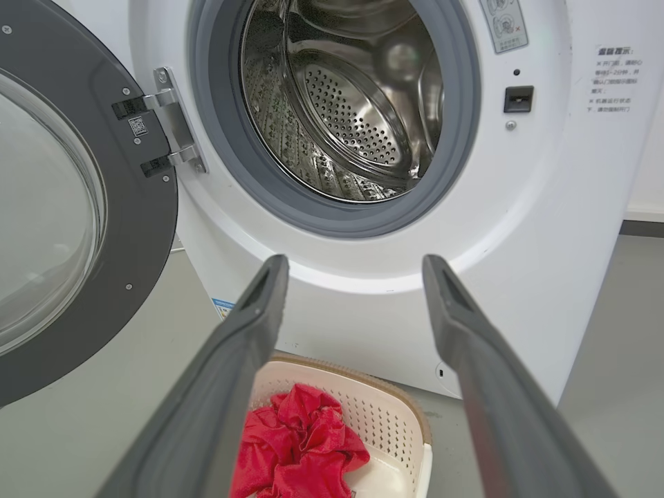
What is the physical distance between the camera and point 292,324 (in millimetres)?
608

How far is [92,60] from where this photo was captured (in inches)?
14.58

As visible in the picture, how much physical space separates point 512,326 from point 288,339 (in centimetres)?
39.2

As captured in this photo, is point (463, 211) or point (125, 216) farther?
point (125, 216)

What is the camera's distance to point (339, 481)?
0.458 metres

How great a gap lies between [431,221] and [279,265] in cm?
32.3

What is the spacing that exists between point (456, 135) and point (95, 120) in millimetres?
391

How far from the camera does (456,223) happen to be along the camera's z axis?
1.250 ft

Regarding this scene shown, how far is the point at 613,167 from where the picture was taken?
269 millimetres

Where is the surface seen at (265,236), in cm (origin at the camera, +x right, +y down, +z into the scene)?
(-10.2, -2.0, 53.0)

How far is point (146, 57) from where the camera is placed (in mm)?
430

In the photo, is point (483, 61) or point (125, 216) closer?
point (483, 61)

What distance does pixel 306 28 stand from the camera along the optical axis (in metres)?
0.704

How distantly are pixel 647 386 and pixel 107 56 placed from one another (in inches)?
35.63

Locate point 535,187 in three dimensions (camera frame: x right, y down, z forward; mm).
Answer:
(192, -58, 313)

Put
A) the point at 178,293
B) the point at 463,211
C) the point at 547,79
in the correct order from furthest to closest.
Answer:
the point at 178,293
the point at 463,211
the point at 547,79

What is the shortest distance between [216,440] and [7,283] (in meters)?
0.446

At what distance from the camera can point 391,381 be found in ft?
1.925

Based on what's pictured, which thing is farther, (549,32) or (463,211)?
(463,211)

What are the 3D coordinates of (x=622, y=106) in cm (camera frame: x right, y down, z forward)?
(22.3, -11.0, 24.4)

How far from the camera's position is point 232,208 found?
1.734ft

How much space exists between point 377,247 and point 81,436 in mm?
686

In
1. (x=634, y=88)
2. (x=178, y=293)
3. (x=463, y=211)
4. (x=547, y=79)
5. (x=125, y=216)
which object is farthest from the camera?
(x=178, y=293)
